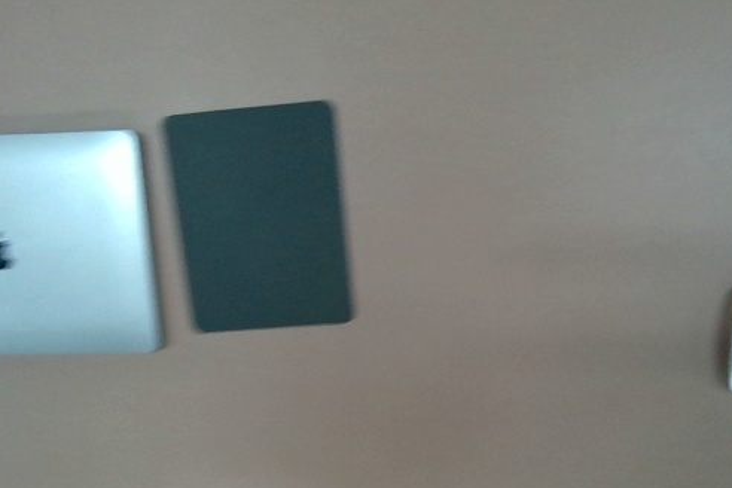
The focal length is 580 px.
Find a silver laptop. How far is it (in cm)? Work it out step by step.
Position in the image: (33, 240)
Edges: (35, 134), (38, 351)
Size in the image = √((38 − 35)² + (351 − 134)²) = 217 px
Physical size ≈ 21.1 cm
Distance = focal length × physical size / size in the image = 580 × 21.1 / 217 = 56.4 cm
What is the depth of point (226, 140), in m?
0.530
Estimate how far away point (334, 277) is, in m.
0.555
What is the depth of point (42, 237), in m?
0.550
